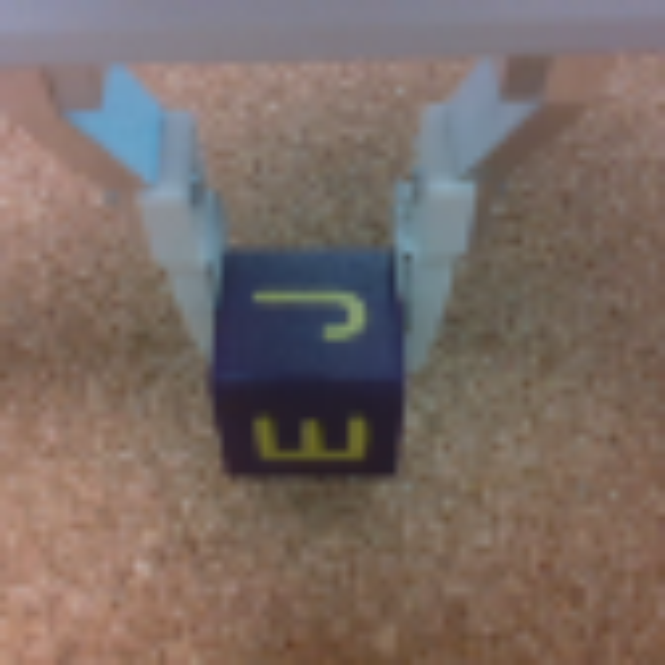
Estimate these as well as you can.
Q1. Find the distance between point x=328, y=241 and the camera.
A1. 25.9cm.

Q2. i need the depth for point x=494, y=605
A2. 19.1cm.

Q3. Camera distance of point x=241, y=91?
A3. 30.3cm.

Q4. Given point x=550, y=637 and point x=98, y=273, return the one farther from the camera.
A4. Point x=98, y=273.

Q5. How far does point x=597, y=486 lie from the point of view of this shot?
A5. 20.7cm.

